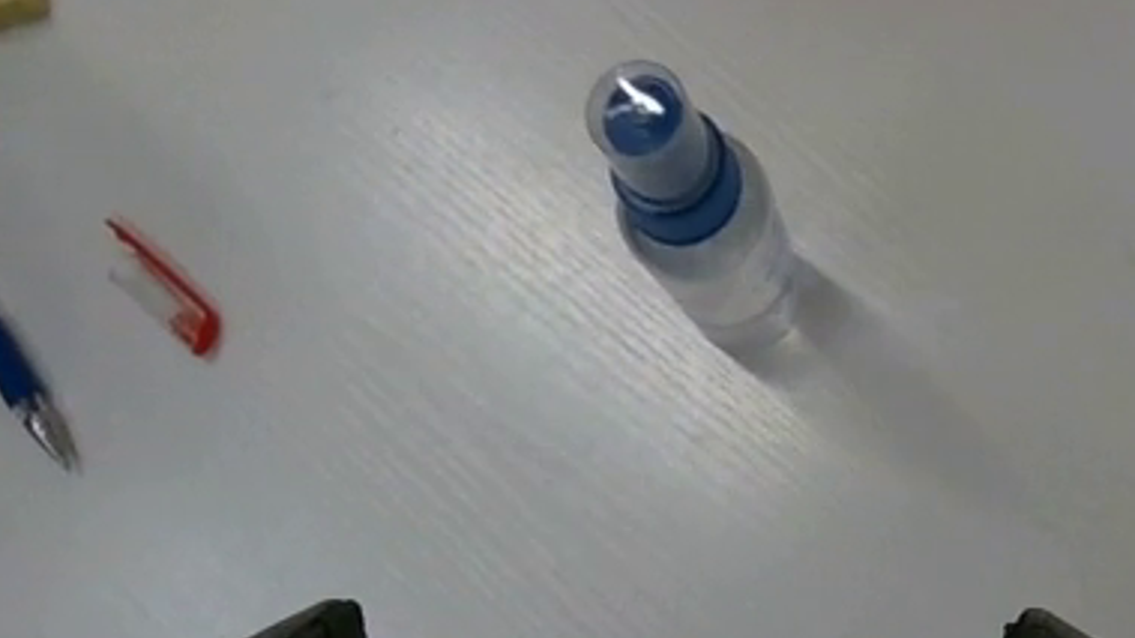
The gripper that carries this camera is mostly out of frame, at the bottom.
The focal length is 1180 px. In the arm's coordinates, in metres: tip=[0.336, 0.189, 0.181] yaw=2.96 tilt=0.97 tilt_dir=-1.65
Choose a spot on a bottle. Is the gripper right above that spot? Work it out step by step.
Bottle: pixel (702, 223)
Going straight down, the gripper lands at: (797, 613)
Offset right in the image ~ -0.008 m
Offset up in the image ~ 0.074 m
Image right, in the arm's axes = (cos(yaw), sin(yaw)) = (cos(2.96), sin(2.96)) = (-0.984, 0.181)
Image up, in the arm's axes = (-sin(yaw), cos(yaw)) = (-0.181, -0.984)
Move = offset right * image right + offset up * image up = -0.008 * (-0.984, 0.181) + 0.074 * (-0.181, -0.984) = (-0.006, -0.074) m
Target = tip + move = (0.336, 0.189) + (-0.006, -0.074) = (0.330, 0.115) m
Distance to move = sqrt((-0.006)**2 + (-0.074)**2) = 0.074 m
Lined up (within 0.02 m)? 0.074 >= 0.02, so no
